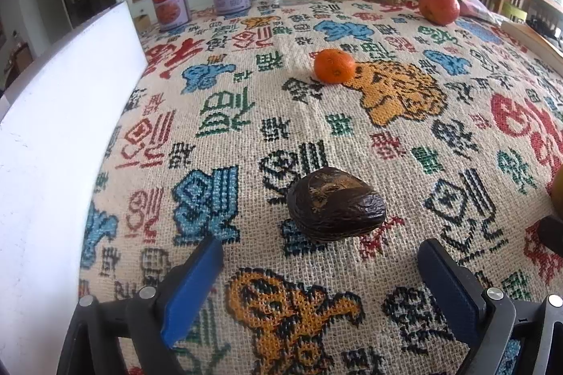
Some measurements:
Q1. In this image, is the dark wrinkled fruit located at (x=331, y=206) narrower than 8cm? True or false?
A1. true

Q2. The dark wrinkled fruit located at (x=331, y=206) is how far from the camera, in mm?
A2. 97mm

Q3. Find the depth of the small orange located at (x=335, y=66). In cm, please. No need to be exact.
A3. 18cm

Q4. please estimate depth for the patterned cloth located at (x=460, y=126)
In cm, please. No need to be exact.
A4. 17cm

